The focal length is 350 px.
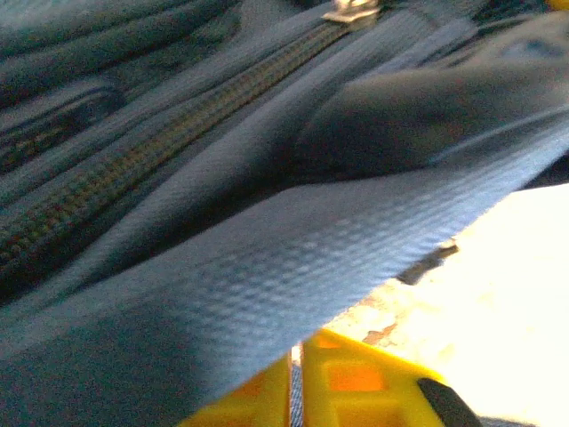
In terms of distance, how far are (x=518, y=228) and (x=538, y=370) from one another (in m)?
0.069

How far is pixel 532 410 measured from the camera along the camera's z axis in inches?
5.69

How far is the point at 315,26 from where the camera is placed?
0.100m

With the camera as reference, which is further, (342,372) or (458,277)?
(458,277)

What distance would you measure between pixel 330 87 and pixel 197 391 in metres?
0.072

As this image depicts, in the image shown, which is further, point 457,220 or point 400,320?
point 400,320

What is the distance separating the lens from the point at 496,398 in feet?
0.472

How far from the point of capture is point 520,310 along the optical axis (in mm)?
162

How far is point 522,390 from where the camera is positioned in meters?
0.147

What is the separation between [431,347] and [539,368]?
5.1cm

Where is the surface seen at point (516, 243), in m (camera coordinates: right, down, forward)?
(0.121, 0.015, 0.178)

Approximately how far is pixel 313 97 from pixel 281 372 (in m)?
0.062

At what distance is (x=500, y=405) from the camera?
0.470 feet

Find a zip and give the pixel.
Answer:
(133, 169)

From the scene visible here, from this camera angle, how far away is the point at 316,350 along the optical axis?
7.6cm

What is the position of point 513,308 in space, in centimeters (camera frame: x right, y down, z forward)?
(10.9, 4.4, 16.2)

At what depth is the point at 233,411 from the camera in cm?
5.9
